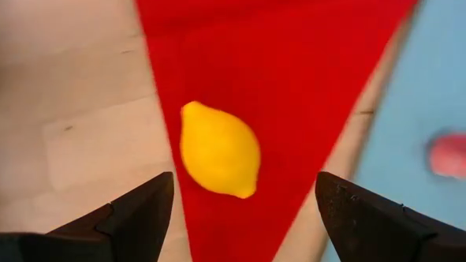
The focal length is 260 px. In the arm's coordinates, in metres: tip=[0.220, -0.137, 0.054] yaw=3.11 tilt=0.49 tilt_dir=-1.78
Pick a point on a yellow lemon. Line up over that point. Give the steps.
Yellow lemon: at (221, 159)
Where the gripper would land: (230, 178)
Offset right in the image: about -0.005 m
Offset up in the image: about 0.010 m
Image right, in the arm's axes = (cos(yaw), sin(yaw)) = (cos(3.11), sin(3.11)) = (-1.000, 0.032)
Image up, in the arm's axes = (-sin(yaw), cos(yaw)) = (-0.032, -1.000)
Move = offset right * image right + offset up * image up = -0.005 * (-1.000, 0.032) + 0.010 * (-0.032, -1.000) = (0.005, -0.010) m
Goal = tip + move = (0.220, -0.137) + (0.005, -0.010) = (0.225, -0.147) m
Distance to move = sqrt(0.005^2 + (-0.010)^2) = 0.011 m
Lined up before the move (within 0.02 m)? 0.011 < 0.02, so yes
